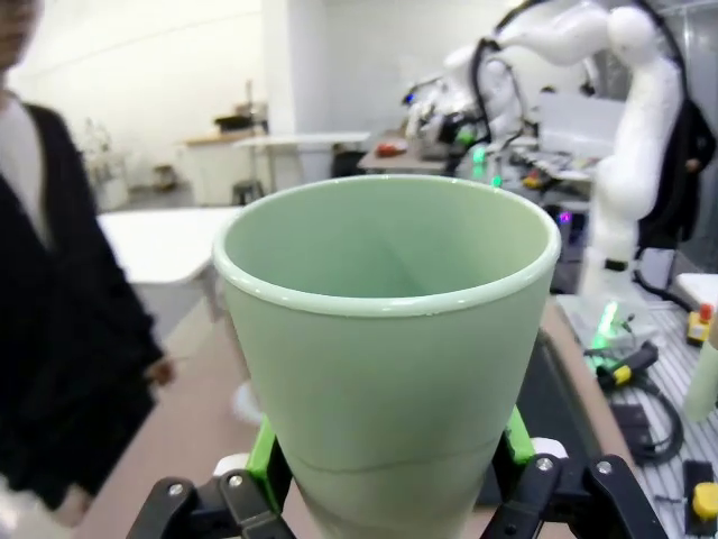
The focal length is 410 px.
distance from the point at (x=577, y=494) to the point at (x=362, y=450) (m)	0.06
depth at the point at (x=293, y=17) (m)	3.16
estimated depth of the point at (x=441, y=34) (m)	3.97
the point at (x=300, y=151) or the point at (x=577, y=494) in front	point at (x=577, y=494)
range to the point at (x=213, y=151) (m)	3.91
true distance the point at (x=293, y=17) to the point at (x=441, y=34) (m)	1.76
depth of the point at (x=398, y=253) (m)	0.13
